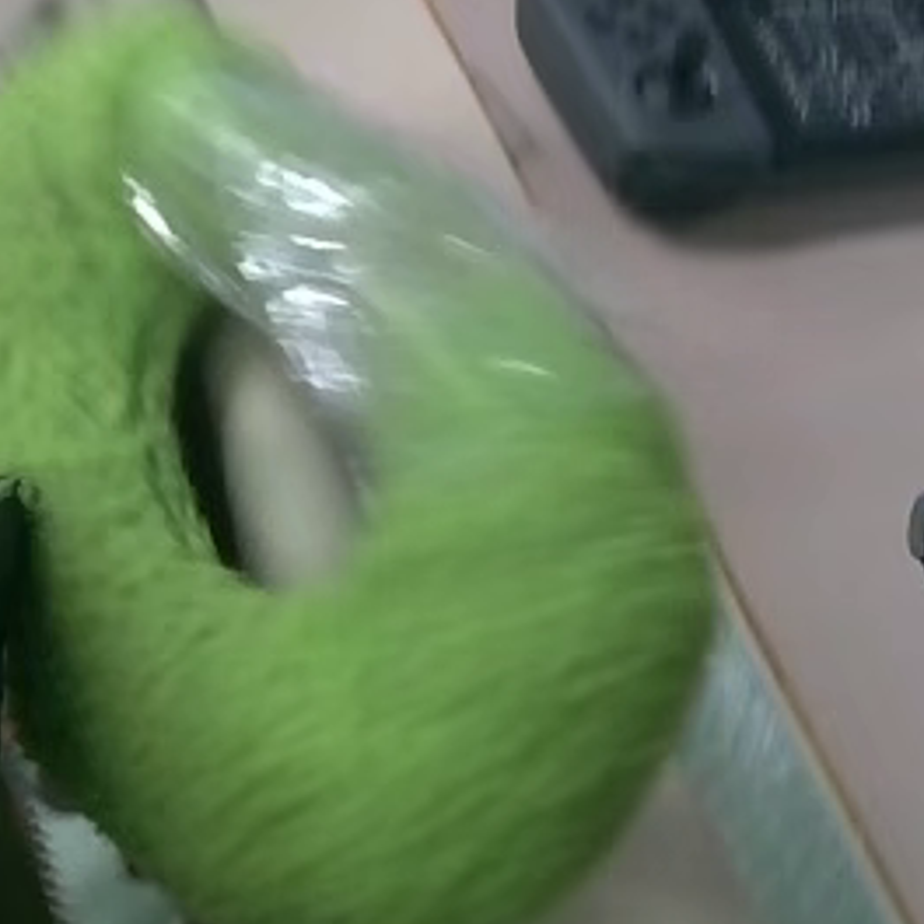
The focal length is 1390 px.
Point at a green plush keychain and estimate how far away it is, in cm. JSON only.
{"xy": [369, 761], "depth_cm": 9.0}
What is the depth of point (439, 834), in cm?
8.8
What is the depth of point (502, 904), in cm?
8.9
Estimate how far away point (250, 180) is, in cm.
10.9
